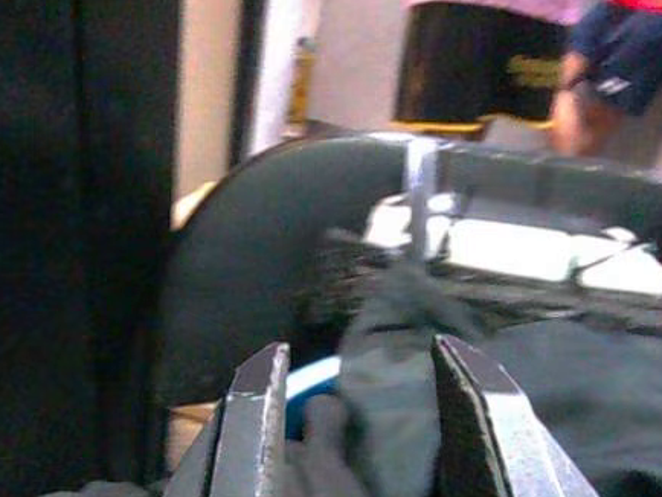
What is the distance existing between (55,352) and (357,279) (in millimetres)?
159

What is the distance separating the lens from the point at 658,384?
0.23 m

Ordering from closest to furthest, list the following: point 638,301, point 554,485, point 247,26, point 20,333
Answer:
point 554,485
point 20,333
point 638,301
point 247,26

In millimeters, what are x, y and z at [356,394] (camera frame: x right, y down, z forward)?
(12, 69, 293)

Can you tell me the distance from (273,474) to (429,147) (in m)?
0.35

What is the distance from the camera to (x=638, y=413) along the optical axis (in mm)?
223

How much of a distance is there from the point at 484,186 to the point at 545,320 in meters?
0.12

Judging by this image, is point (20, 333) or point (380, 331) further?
point (380, 331)

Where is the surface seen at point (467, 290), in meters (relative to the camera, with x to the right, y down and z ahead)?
(0.074, 0.023, 0.343)

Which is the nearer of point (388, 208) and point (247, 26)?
point (388, 208)

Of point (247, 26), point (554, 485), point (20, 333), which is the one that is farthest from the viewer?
point (247, 26)

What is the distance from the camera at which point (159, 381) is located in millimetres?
408

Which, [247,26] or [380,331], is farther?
[247,26]

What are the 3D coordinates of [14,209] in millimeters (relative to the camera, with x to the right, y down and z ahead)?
(-130, -16, 246)

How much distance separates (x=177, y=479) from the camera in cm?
7.4

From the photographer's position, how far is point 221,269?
39.2cm

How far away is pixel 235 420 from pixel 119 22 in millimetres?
261

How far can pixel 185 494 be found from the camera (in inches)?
2.82

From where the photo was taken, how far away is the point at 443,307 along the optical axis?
324mm

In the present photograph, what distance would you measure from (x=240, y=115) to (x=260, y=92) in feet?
0.17

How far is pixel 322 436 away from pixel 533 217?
20.9 centimetres

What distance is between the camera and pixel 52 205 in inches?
10.62

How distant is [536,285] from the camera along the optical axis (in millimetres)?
362
